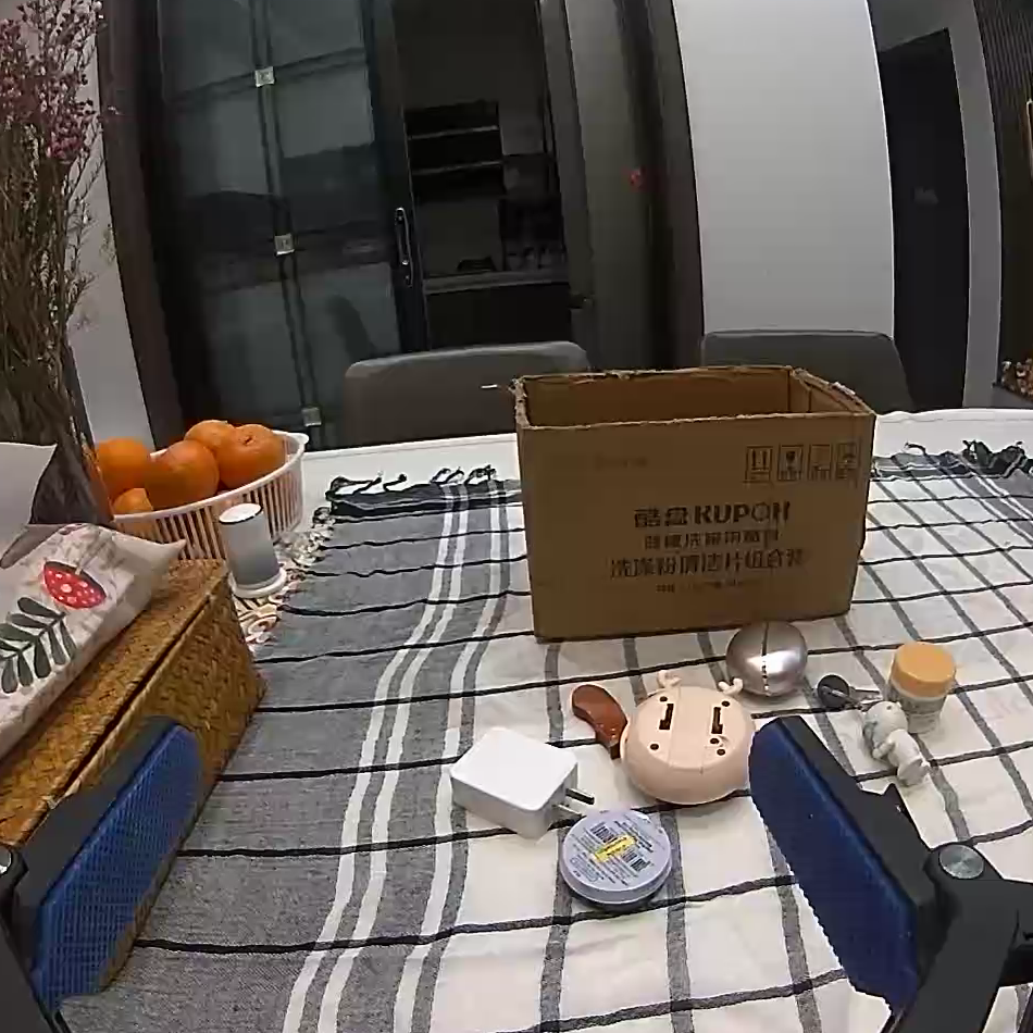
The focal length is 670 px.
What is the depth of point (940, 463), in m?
0.661
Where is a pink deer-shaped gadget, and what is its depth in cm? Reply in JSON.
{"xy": [687, 736], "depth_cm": 30.4}
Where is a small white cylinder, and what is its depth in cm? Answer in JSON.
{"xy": [252, 548], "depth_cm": 54.3}
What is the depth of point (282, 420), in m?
1.893
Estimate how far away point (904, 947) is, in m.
0.055
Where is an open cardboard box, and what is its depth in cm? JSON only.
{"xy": [697, 506], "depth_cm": 39.3}
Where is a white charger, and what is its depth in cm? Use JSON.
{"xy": [515, 782], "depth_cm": 30.7}
